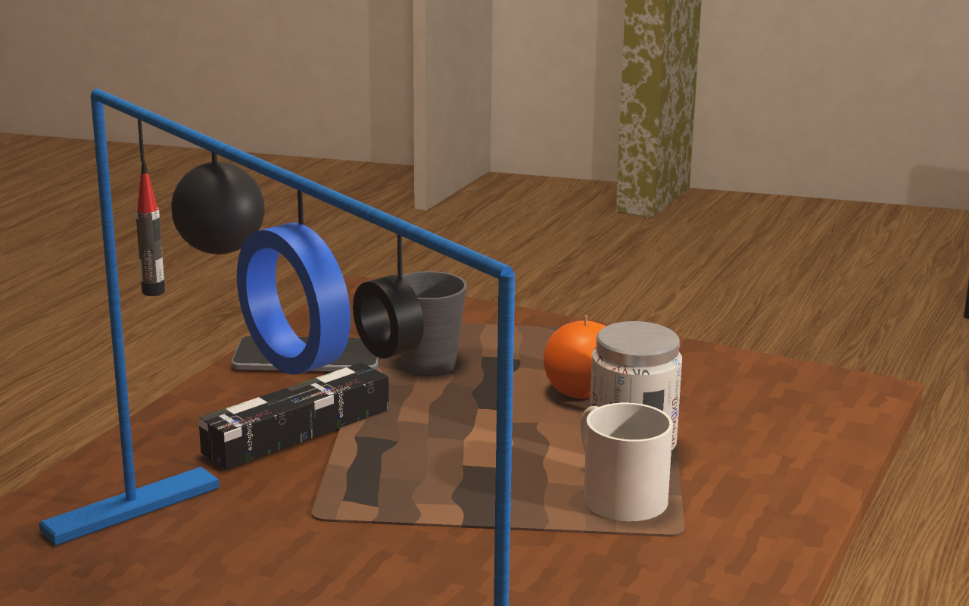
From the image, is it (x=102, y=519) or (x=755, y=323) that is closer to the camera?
(x=102, y=519)

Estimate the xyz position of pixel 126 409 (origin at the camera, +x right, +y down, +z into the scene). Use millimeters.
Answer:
(-308, 91, 1342)

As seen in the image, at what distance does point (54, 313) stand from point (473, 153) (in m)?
1.405

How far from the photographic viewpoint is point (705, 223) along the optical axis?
13.931ft

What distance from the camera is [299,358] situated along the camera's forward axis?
1.043 metres

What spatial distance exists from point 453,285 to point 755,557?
48.8 cm

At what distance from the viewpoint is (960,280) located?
387.3 centimetres

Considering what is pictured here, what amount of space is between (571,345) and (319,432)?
265mm

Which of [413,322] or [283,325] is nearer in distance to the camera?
[413,322]

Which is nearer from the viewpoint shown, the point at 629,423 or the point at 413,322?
the point at 413,322

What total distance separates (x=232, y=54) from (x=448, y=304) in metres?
3.274

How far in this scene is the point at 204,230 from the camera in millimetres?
1101

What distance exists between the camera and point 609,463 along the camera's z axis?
1.354 meters

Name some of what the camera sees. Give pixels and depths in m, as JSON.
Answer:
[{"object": "ball", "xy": [217, 207], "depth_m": 1.096}, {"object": "box", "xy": [293, 415], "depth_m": 1.484}]

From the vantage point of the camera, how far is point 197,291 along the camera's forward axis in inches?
147.85

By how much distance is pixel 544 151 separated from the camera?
4.599 metres

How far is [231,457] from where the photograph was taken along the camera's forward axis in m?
1.448

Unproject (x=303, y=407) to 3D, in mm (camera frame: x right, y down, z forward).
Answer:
(-172, 99, 1490)
